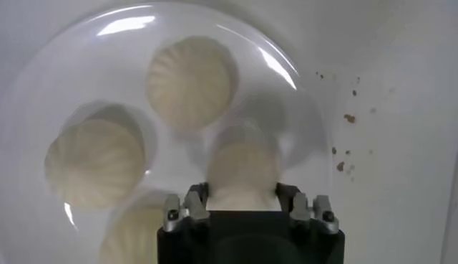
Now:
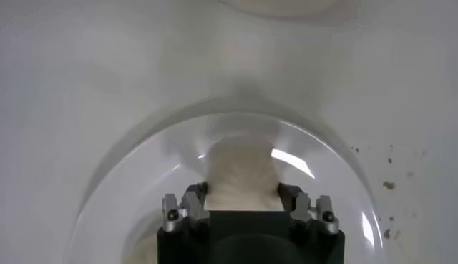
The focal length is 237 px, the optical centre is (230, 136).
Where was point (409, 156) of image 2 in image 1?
[375, 91]
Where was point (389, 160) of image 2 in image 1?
[354, 92]
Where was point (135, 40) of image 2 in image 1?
out of view
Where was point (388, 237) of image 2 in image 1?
[341, 170]
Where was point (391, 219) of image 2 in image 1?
[347, 152]
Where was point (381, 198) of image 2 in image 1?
[340, 130]
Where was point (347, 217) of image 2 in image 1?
[301, 142]
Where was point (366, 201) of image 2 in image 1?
[323, 129]
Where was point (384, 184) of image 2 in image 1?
[345, 116]
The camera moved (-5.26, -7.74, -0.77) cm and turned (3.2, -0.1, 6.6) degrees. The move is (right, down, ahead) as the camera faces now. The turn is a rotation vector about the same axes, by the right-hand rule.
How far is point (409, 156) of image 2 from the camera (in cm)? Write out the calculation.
Same point in image 1: (375, 91)
Lens distortion: small
Without the rotation = (375, 91) rotated by (-3.2, 0.1, -6.6) degrees = (369, 88)
Disparity in y = 88 - 156 = -68 px
Pixels from centre = 88 - 136 = -48 px
Depth = (focal length · move down - pixels from centre · move ahead) / disparity = (237 · (-7.74) - (-48) · (-0.77)) / (-68) = (-1834.38 - 36.96) / (-68) = -1871.34 / (-68) = 27.5 cm
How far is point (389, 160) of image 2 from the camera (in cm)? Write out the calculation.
Same point in image 1: (354, 92)
Lens distortion: small
Without the rotation = (354, 92) rotated by (-3.2, 0.1, -6.6) degrees = (348, 92)
Disparity in y = 92 - 160 = -68 px
Pixels from centre = 92 - 136 = -44 px
Depth = (focal length · move down - pixels from centre · move ahead) / disparity = (237 · (-7.74) - (-44) · (-0.77)) / (-68) = (-1834.38 - 33.88) / (-68) = -1868.26 / (-68) = 27.5 cm
